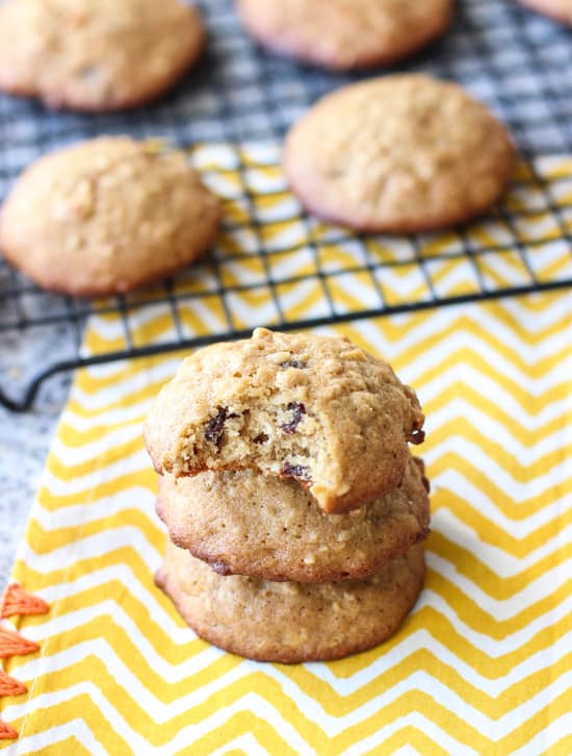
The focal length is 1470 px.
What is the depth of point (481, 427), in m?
0.45
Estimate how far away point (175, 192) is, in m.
0.51
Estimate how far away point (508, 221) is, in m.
0.52
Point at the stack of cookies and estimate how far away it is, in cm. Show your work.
Pixel: (289, 495)
Opposite edges: (264, 329), (314, 657)
Apparent size = √((314 - 264)² + (657 - 329)²) = 332 px
Physical size ≈ 8.3 cm
Distance = focal length · physical size / apparent size = 1470 · 8.3 / 332 = 36.8 cm
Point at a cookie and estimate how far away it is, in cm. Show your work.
Pixel: (289, 416)
Opposite edges: (154, 403), (422, 432)
Apparent size = √((422 - 154)² + (432 - 403)²) = 270 px
Physical size ≈ 6.6 cm
Distance = focal length · physical size / apparent size = 1470 · 6.6 / 270 = 35.9 cm
